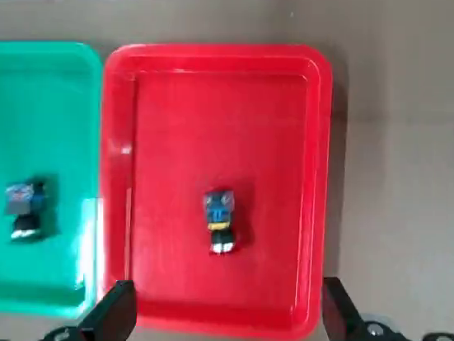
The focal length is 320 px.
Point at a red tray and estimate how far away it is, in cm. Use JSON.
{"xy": [201, 118], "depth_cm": 39.0}
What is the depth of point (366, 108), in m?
0.373
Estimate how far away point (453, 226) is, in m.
0.366
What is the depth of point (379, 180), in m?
0.373
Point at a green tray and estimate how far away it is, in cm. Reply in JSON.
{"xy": [42, 85], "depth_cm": 41.0}
